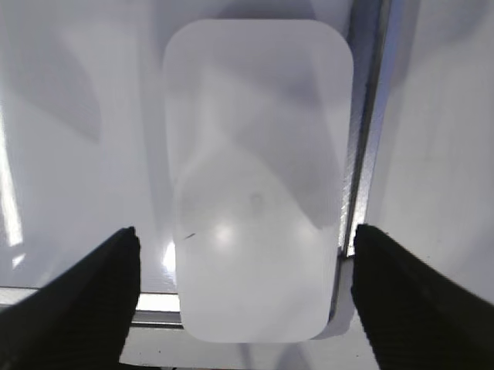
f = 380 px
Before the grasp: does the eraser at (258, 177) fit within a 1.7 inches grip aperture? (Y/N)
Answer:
N
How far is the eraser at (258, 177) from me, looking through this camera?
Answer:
129 millimeters
